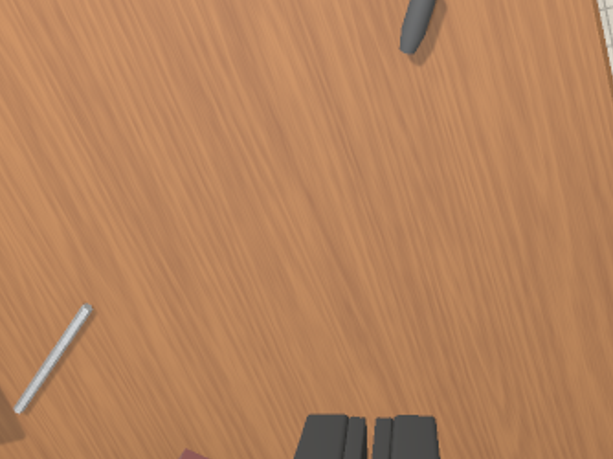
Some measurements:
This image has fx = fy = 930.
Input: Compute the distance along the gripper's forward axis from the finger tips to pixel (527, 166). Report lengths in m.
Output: 0.233
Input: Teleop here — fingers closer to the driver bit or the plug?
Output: plug
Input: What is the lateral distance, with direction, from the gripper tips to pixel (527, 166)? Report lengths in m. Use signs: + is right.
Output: 0.037
